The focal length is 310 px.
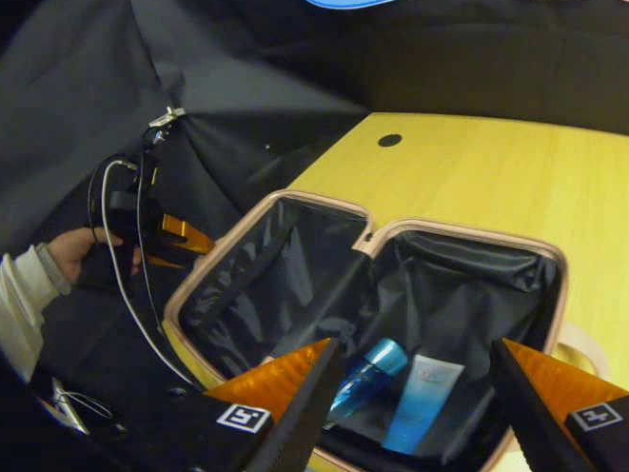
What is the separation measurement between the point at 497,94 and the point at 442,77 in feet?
0.395

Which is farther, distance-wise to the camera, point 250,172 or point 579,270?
point 250,172

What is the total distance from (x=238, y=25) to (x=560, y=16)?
0.716 metres

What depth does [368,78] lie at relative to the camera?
0.610m

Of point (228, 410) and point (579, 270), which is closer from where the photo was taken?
point (228, 410)

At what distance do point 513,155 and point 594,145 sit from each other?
0.183 metres

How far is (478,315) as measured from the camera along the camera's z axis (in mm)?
314

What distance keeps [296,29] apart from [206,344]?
27.98 inches

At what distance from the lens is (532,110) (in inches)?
17.64

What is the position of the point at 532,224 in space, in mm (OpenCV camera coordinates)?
(312, -15, 360)

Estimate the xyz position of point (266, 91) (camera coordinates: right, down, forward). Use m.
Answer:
(-0.152, -0.420, 0.727)

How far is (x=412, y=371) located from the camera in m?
0.301

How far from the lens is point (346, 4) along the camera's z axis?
0.422m

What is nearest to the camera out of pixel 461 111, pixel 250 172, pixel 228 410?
pixel 228 410

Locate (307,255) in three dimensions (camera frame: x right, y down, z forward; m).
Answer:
(-0.010, 0.031, 0.431)

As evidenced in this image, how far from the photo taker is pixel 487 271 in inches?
12.65

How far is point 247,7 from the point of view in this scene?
0.527 metres

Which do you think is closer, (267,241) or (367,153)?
(267,241)

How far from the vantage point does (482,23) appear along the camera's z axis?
13.22 inches

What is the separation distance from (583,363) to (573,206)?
0.279 m

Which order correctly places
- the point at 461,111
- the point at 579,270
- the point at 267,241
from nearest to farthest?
1. the point at 579,270
2. the point at 267,241
3. the point at 461,111

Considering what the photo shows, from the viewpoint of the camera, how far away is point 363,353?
33.0 cm

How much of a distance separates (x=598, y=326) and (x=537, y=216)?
21.6 cm
